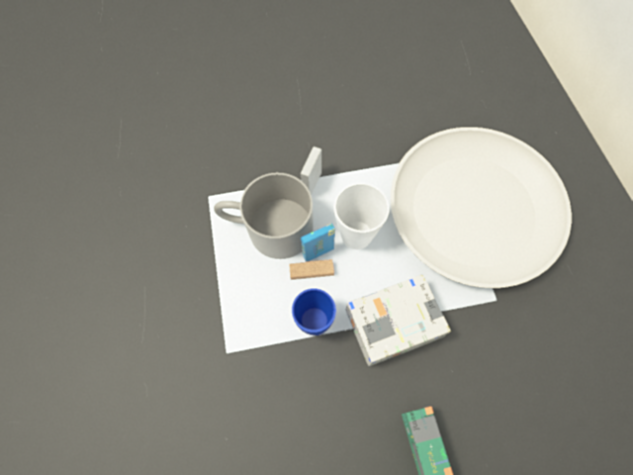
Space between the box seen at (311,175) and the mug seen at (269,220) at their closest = 14mm
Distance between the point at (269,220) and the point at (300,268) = 79mm
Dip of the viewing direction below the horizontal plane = 67 degrees
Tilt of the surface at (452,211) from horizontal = 0 degrees
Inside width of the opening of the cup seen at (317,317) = 44mm
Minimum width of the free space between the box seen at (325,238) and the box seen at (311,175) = 71mm
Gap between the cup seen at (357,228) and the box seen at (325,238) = 6mm
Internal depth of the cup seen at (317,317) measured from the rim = 55mm
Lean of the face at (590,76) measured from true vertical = 0 degrees
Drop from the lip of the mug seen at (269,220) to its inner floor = 64mm
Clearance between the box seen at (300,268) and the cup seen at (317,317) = 35mm
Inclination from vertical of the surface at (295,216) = 90 degrees
